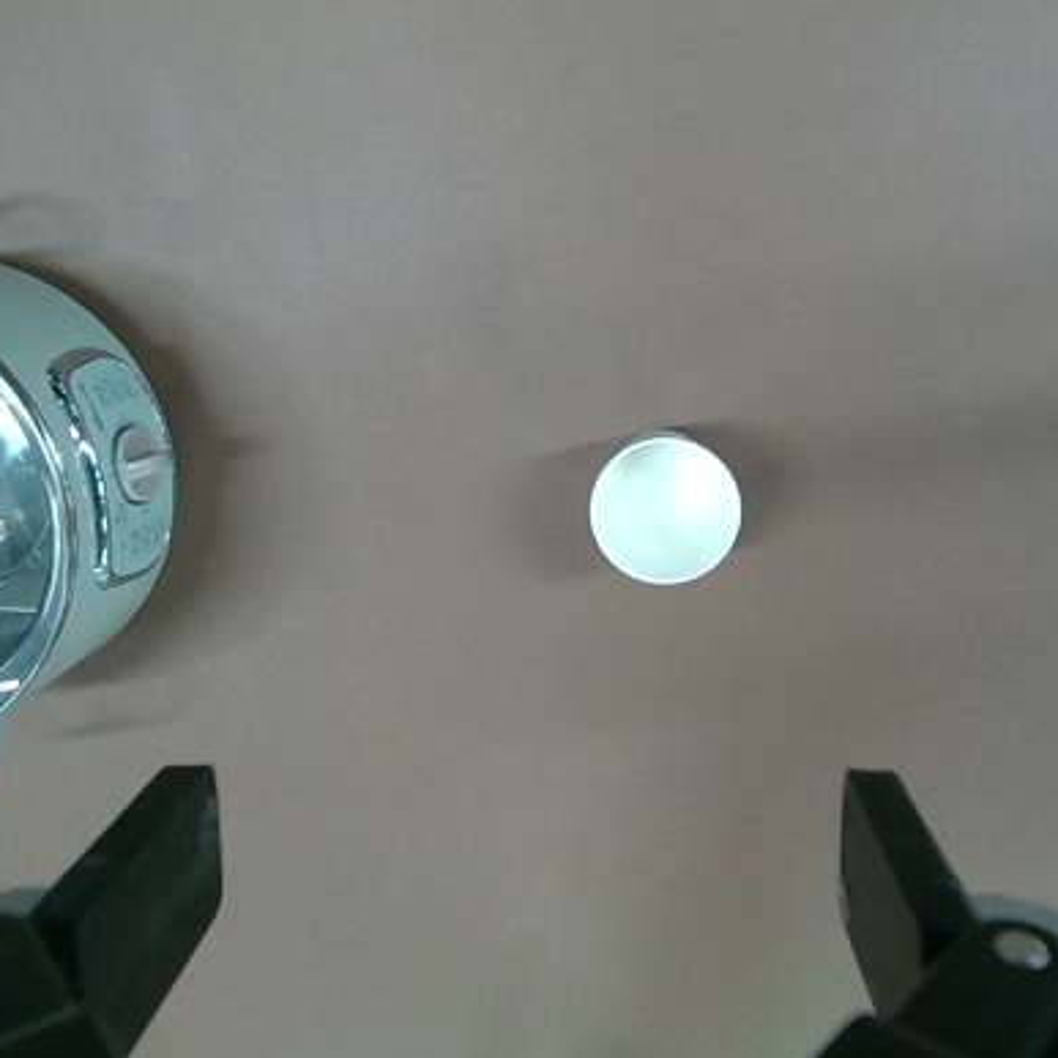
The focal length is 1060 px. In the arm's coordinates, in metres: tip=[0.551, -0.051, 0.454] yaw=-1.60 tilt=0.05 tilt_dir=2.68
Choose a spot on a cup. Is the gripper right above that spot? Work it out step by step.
Cup: pixel (662, 504)
Spot straight below the gripper: (596, 427)
Gap right in the picture ≈ 0.036 m
Gap up in the picture ≈ -0.036 m
Picture right, in the arm's axes = (cos(yaw), sin(yaw)) = (cos(-1.60), sin(-1.60)) = (-0.029, -1.000)
Picture up, in the arm's axes = (-sin(yaw), cos(yaw)) = (1.000, -0.029)
Move = gap right × picture right + gap up × picture up = 0.036 × (-0.029, -1.000) + (-0.036) × (1.000, -0.029) = (-0.037, -0.035) m
Goal = tip + move = (0.551, -0.051) + (-0.037, -0.035) = (0.514, -0.086) m
Distance to move = √((-0.037)² + (-0.035)²) = 0.051 m
Lined up (within 0.02 m)? 0.051 ≥ 0.02, so no
